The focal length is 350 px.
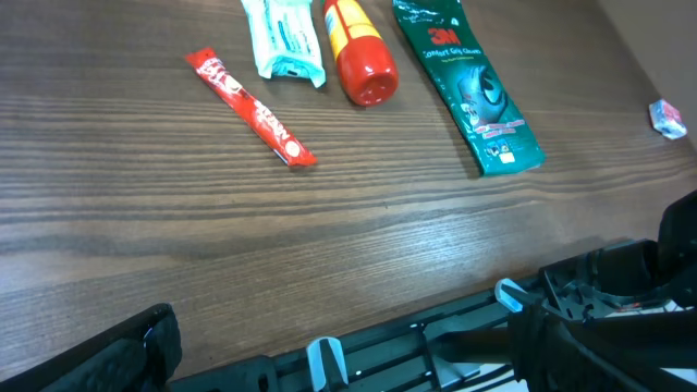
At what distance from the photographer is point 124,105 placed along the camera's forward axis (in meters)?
0.300

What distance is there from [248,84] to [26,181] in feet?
0.647

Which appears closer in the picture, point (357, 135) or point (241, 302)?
point (241, 302)

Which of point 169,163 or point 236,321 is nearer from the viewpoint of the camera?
point 236,321

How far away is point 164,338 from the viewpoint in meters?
0.089

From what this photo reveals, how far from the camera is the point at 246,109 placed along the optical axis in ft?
1.085

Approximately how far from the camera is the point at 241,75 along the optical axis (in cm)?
35.8

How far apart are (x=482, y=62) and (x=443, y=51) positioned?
6.4 cm

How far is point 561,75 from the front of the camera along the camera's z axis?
24.50 inches

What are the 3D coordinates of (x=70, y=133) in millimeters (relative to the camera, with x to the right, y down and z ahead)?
(-219, -50, 275)

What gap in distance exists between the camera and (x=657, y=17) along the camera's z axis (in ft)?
2.435

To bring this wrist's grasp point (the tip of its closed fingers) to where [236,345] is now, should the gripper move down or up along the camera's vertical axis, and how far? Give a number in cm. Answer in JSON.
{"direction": "down", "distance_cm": 7.8}

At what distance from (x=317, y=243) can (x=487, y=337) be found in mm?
157

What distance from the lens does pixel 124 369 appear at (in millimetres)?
74

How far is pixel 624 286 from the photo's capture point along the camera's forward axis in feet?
1.211

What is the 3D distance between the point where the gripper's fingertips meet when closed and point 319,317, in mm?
213

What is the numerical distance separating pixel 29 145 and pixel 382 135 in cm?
31.1

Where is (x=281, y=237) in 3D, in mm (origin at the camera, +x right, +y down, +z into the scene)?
(-59, 36, 310)

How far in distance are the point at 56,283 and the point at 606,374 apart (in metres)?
0.301

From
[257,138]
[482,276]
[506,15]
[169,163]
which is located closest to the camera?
[169,163]

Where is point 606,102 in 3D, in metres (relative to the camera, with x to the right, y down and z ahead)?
(0.476, -0.174, 0.648)

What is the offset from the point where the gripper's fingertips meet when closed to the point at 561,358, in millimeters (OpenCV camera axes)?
(47, 2, -19)

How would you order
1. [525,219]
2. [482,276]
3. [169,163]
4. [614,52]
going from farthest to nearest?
[614,52], [525,219], [482,276], [169,163]

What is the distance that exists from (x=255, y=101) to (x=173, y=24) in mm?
122

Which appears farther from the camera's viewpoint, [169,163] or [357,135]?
[357,135]

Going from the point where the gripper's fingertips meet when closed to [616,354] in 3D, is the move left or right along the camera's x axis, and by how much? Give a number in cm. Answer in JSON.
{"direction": "right", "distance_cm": 5.1}

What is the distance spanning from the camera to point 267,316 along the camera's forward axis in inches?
11.04
